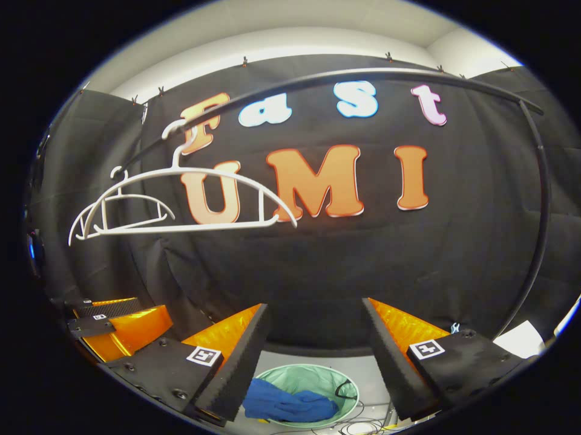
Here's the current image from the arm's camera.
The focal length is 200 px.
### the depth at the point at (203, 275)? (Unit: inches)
approx. 36.2 in

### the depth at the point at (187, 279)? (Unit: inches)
approx. 35.3 in

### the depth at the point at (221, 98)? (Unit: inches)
approx. 29.9 in

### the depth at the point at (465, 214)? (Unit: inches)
approx. 26.7 in

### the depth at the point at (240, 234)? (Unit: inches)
approx. 33.0 in

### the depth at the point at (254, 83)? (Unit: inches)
approx. 29.0 in

